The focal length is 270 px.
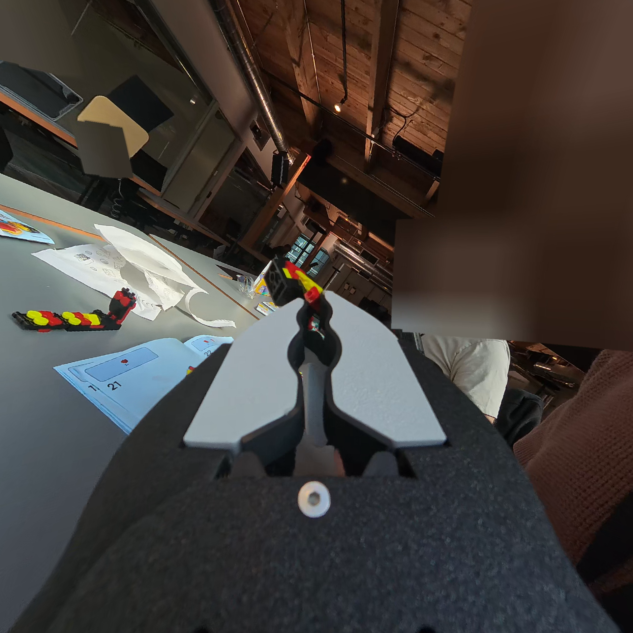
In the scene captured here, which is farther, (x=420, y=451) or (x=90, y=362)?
(x=90, y=362)

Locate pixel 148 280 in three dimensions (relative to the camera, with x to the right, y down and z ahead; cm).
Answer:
(-22.8, -4.9, 36.1)

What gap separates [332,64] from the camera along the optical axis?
361.1 cm

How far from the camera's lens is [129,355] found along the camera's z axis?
0.751ft

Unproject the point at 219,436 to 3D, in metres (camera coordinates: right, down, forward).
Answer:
(-0.023, 0.029, 0.064)

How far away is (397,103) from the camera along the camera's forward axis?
3.500 meters

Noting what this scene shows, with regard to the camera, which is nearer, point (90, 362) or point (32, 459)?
point (32, 459)

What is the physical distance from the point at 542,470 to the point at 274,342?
0.889 feet

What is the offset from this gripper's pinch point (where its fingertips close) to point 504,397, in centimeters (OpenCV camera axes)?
(63.4, 28.3, 75.0)

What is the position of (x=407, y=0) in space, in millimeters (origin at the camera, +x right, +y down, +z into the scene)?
(831, -2874, 2413)

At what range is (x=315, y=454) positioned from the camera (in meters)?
0.297

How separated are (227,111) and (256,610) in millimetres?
6139

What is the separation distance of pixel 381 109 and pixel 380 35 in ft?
3.736

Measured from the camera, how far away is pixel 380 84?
321.9 cm

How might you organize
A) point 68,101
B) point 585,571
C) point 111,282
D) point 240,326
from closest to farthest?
point 585,571 → point 111,282 → point 240,326 → point 68,101

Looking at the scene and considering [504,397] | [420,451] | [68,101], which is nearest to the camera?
[420,451]

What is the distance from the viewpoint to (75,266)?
0.320 m

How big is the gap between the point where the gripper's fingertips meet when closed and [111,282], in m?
0.327

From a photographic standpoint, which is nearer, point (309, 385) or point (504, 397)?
point (309, 385)

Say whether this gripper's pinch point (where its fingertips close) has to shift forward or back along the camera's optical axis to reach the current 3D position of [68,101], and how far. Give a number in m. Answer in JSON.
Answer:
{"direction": "forward", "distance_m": 1.364}

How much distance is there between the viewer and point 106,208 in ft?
10.305

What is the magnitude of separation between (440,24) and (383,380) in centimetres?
372.2

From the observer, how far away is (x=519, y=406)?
0.860 m

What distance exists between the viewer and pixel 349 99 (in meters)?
4.004

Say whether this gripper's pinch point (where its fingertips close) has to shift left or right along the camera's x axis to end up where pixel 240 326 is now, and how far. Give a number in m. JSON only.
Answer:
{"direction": "left", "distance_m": 0.155}

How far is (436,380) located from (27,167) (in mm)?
4964

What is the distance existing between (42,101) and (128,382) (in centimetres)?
220.6
